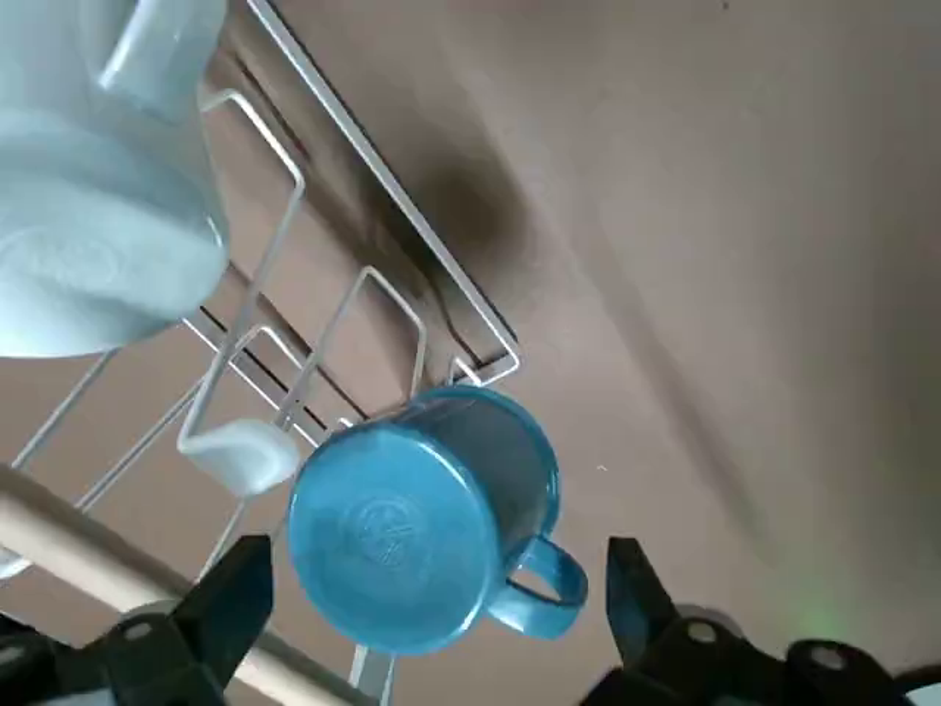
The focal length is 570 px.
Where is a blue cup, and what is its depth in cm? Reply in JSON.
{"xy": [422, 503], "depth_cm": 14.8}
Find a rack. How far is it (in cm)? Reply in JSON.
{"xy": [47, 533], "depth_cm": 12.3}
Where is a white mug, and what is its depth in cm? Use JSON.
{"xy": [115, 239], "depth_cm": 10.2}
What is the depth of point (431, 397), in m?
0.202
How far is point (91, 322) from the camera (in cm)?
11.7
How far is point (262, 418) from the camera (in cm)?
32.8
